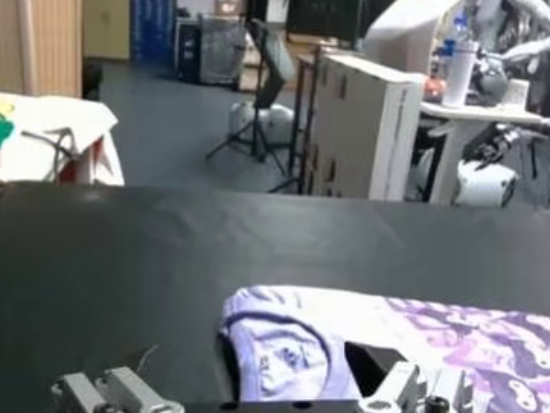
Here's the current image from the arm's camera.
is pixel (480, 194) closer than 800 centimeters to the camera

Yes

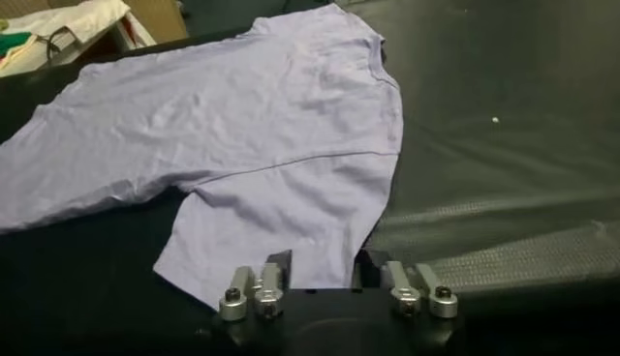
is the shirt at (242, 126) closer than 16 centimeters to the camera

No

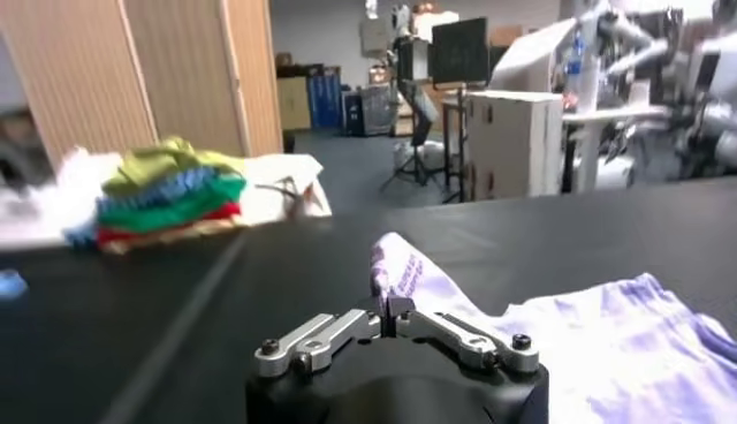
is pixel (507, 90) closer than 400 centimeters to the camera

Yes

